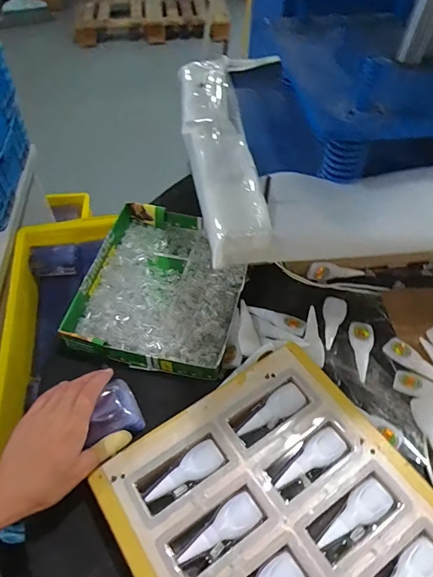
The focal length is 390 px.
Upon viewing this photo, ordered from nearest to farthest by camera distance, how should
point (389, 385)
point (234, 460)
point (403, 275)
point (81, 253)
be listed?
point (234, 460), point (389, 385), point (403, 275), point (81, 253)

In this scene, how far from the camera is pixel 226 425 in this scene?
0.42 meters

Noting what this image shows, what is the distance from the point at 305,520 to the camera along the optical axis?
362mm

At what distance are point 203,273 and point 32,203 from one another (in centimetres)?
75.2

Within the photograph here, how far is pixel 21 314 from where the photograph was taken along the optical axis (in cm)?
79.2

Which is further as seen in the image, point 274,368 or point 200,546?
point 274,368

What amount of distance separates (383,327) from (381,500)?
0.738 ft

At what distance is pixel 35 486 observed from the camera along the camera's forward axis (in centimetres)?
33.7

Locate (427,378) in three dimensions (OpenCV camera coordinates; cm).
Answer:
(25.2, 10.8, 47.9)

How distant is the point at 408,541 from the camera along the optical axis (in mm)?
358

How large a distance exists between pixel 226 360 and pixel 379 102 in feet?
1.06

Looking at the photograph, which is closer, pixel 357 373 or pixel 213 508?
pixel 213 508

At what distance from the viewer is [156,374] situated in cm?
49.8

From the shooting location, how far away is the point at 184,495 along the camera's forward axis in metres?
0.37

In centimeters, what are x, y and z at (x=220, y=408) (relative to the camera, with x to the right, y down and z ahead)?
(0.5, 13.3, 42.7)

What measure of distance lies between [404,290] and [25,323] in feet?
2.29

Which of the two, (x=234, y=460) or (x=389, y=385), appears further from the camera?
(x=389, y=385)

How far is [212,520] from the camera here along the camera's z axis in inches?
14.27

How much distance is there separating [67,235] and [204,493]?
0.76 meters

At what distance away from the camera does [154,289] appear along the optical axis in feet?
1.86

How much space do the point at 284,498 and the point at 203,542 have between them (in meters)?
0.09

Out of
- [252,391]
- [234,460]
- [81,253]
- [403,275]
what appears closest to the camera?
[234,460]

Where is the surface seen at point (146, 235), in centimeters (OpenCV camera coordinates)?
(-11.3, -8.5, 63.1)
